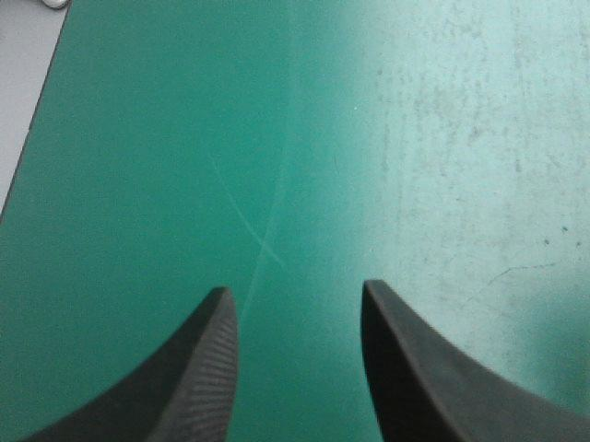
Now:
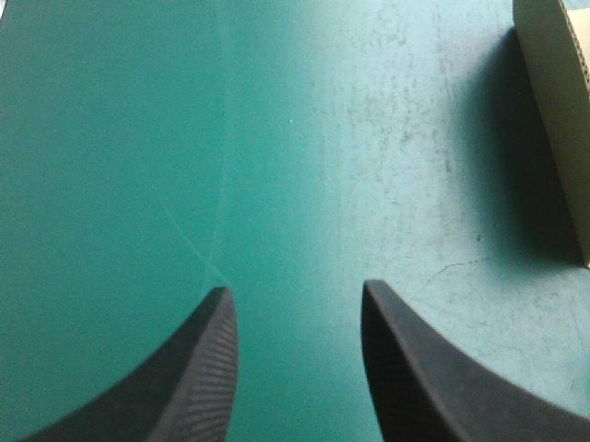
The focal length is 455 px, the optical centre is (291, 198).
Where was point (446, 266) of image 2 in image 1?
[509, 268]
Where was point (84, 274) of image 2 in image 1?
[144, 245]
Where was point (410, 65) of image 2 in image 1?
[484, 59]
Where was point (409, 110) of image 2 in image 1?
[480, 105]
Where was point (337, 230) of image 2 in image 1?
[397, 222]
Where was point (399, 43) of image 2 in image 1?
[473, 35]
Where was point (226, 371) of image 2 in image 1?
on the gripper
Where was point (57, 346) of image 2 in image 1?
[116, 312]
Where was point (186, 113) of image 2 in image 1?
[250, 95]
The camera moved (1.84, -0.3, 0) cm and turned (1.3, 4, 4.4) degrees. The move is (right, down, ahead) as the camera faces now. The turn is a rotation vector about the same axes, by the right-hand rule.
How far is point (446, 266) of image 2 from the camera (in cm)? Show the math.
In image 1: (509, 268)
Lens distortion: small
Corrected for the turn = (509, 268) rotated by (-1.3, -4, -4.4) degrees = (477, 261)
Disparity in x = 477 − 446 = 31 px
Pixels from centre = 477 − 291 = 186 px
Depth = (focal length × move right − pixels from centre × move ahead) / disparity = (455 × 1.84 − 186 × 0) / 31 = (837.2 − 0) / 31 = 837.2 / 31 = 27.0 cm
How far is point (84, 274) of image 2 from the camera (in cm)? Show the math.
In image 1: (144, 245)
Lens distortion: small
Corrected for the turn = (144, 245) rotated by (-1.3, -4, -4.4) degrees = (112, 269)
Disparity in x = 112 − 84 = 28 px
Pixels from centre = 112 − 291 = -179 px
Depth = (focal length × move right − pixels from centre × move ahead) / disparity = (455 × 1.84 − (-179) × 0) / 28 = (837.2 − 0) / 28 = 837.2 / 28 = 29.9 cm
